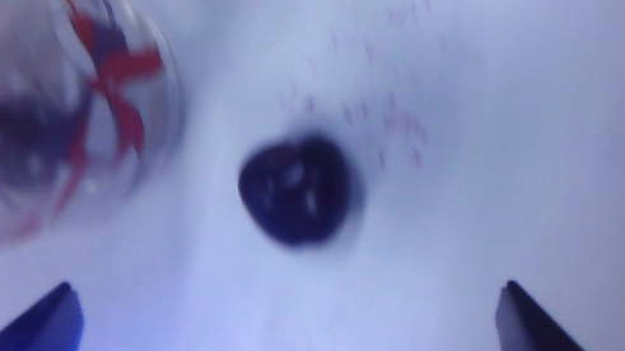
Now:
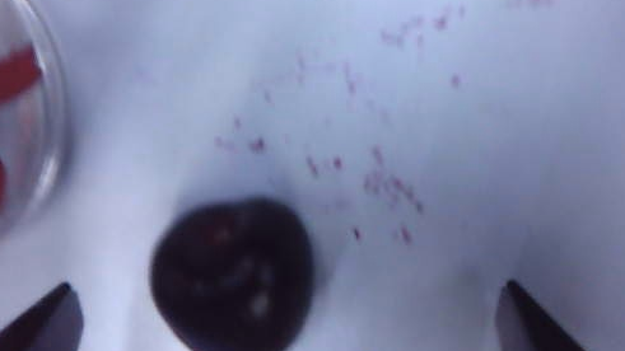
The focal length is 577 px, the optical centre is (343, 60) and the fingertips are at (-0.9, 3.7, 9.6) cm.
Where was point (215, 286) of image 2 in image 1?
[281, 186]
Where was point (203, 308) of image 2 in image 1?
[274, 200]
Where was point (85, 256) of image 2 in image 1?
[197, 190]
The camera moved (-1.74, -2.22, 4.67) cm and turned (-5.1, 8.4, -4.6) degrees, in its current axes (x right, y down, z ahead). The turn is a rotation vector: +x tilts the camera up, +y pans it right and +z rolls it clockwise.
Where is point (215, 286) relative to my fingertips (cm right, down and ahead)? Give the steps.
In image 1: (281, 186)
Lens distortion: small
Without the rotation = (281, 186) rotated by (5.1, -8.4, 4.6) degrees = (187, 127)
Parallax in y = 127 - 286 = -159 px
Pixels from centre = 127 - 60 = 67 px
Depth = (focal length · move down - pixels from centre · move ahead) / parallax = (577 · (-2.22) - 67 · 4.67) / (-159) = (-1280.94 - 312.89) / (-159) = -1593.83 / (-159) = 10.0 cm
Right of the camera = (x - centre x) · depth / focal length = (215 - 343) · 10.0 / 577 = -2.2 cm
Down from the camera = (y - centre y) · depth / focal length = (286 - 60) · 10.0 / 577 = 3.9 cm
From the fingertips = (right, down, depth) - fingertips = (-2.2, 3.9, 10.0) - (-0.9, 3.7, 9.6) = (-1.3, 0.2, 0.4) cm
Between the fingers? yes
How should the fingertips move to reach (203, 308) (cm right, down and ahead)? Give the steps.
In image 1: (274, 200)
Lens distortion: small
Without the rotation = (274, 200) rotated by (5.1, -8.4, 4.6) degrees = (179, 141)
Parallax in y = 141 - 308 = -167 px
Pixels from centre = 141 - 60 = 81 px
Depth = (focal length · move down - pixels from centre · move ahead) / parallax = (577 · (-2.22) - 81 · 4.67) / (-167) = (-1280.94 - 378.27) / (-167) = -1659.21 / (-167) = 9.9 cm
Right of the camera = (x - centre x) · depth / focal length = (203 - 343) · 9.9 / 577 = -2.4 cm
Down from the camera = (y - centre y) · depth / focal length = (308 - 60) · 9.9 / 577 = 4.3 cm
From the fingertips = (right, down, depth) - fingertips = (-2.4, 4.3, 9.9) - (-0.9, 3.7, 9.6) = (-1.5, 0.6, 0.3) cm
Between the fingers? yes
